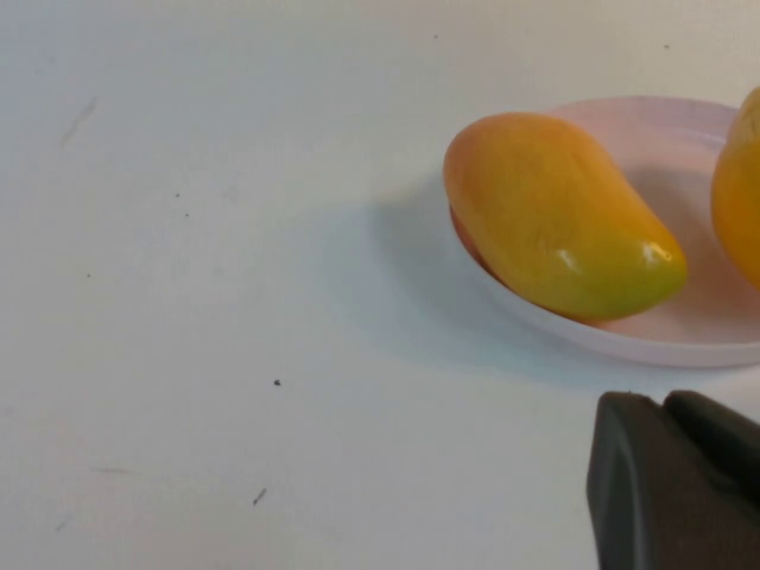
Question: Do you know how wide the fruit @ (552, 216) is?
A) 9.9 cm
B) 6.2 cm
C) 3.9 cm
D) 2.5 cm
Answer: B

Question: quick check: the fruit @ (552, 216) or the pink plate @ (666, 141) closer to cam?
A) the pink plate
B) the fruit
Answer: B

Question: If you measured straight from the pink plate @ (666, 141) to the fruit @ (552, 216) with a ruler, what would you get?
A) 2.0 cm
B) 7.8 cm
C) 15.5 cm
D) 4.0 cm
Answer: C

